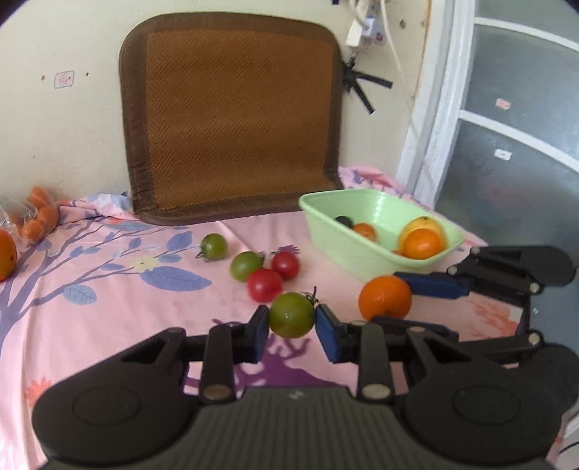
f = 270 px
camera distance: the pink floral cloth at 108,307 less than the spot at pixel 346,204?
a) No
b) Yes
b)
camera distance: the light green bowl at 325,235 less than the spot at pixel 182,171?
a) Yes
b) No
a)
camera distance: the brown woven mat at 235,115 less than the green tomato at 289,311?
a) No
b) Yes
a)
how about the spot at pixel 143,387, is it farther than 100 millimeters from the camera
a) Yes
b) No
b)
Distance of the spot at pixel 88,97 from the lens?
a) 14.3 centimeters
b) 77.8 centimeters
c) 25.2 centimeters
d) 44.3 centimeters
c)
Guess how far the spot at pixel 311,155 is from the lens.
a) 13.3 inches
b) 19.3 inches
b)
